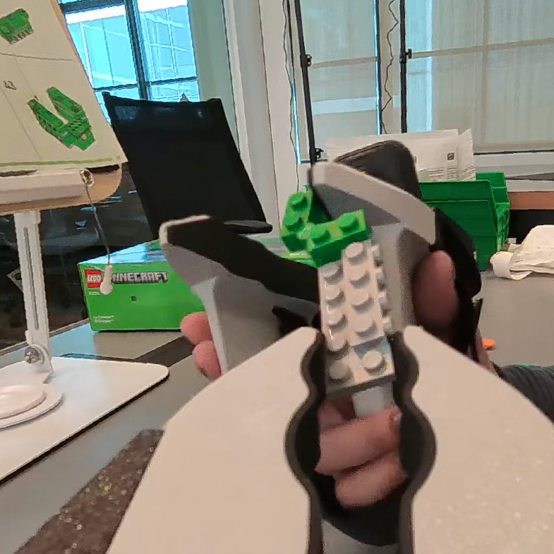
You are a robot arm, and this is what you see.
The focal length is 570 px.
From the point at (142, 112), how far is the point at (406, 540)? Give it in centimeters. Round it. 163 cm.
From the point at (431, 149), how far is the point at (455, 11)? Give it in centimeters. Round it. 391 cm.
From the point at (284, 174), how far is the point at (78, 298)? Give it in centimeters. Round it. 205 cm.
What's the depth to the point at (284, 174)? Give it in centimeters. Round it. 500 cm.
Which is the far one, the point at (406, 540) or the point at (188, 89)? The point at (188, 89).
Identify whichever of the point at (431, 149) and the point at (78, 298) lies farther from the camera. The point at (78, 298).
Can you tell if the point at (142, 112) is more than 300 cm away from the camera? Nope.
